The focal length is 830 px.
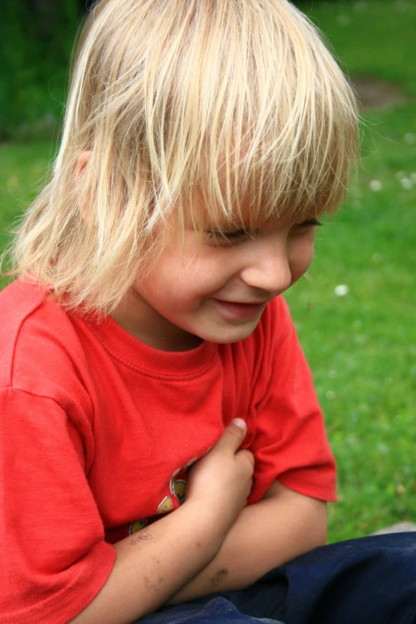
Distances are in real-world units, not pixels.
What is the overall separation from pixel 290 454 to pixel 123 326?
52cm

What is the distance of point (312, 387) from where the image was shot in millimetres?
2023

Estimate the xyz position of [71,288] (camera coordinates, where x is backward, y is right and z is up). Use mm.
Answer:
(-1577, -258, 44)

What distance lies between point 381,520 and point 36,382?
175cm

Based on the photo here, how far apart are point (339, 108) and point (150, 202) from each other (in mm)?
381

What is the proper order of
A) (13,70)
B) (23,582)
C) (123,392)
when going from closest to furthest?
1. (23,582)
2. (123,392)
3. (13,70)

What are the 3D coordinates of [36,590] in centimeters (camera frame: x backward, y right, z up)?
(-135, -28, -45)

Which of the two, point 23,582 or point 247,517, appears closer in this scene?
point 23,582

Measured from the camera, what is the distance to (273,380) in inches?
75.4

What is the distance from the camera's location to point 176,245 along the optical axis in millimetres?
1462

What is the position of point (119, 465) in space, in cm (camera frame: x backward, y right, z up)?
(-160, -17, -29)

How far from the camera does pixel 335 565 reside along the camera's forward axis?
1689 millimetres

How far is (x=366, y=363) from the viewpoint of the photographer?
3.89 meters

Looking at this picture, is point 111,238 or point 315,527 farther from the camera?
point 315,527

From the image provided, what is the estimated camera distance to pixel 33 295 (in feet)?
5.18

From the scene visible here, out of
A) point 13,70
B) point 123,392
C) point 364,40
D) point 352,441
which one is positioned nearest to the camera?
point 123,392

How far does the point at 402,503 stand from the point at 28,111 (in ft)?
22.5

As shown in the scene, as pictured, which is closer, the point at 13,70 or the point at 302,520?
the point at 302,520

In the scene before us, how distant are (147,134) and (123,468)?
631 millimetres

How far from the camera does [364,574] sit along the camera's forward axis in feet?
5.56

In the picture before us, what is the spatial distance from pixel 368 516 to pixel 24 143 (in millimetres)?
6551

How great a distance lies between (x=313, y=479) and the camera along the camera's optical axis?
74.9 inches

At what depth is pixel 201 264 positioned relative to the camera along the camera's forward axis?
145 centimetres
